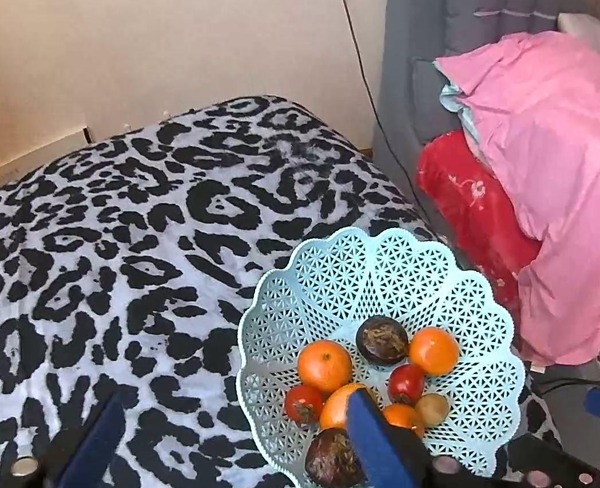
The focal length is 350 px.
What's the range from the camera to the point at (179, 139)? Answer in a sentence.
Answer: From where the picture was taken, the point at (179, 139) is about 443 millimeters away.
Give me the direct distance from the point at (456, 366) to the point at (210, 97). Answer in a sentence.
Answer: The direct distance between the point at (456, 366) and the point at (210, 97) works out to 1136 millimeters.
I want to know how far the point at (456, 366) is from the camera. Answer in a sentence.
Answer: The camera is separated from the point at (456, 366) by 263 millimeters.
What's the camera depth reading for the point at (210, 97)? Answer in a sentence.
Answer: The camera is separated from the point at (210, 97) by 1123 millimeters.
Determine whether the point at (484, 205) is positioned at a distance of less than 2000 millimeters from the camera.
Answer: yes
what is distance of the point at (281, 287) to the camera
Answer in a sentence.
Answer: In camera coordinates, the point at (281, 287) has a depth of 262 millimeters.
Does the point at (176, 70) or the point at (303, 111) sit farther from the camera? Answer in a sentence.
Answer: Of the point at (176, 70) and the point at (303, 111), the one with the larger depth is the point at (176, 70).
